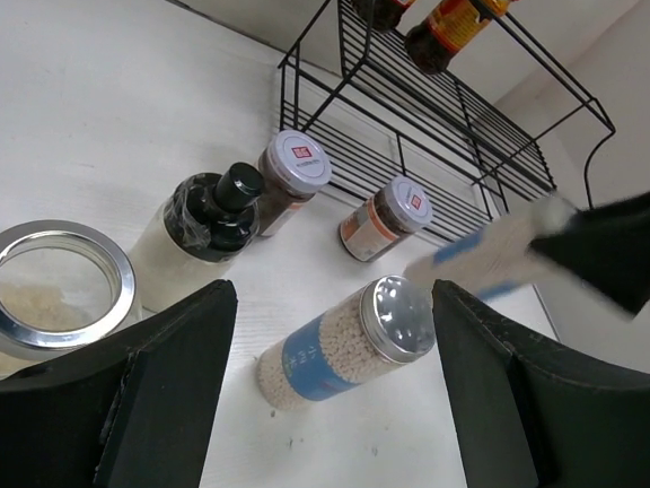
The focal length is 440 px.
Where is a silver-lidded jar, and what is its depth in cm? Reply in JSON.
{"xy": [378, 330], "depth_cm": 26.6}
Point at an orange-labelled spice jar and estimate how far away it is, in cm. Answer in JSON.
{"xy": [456, 19], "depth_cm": 50.3}
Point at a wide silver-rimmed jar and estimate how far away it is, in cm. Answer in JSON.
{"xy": [62, 289], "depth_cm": 21.5}
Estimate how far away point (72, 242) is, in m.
0.223
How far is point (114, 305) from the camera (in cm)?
21.9
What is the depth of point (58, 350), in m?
0.195
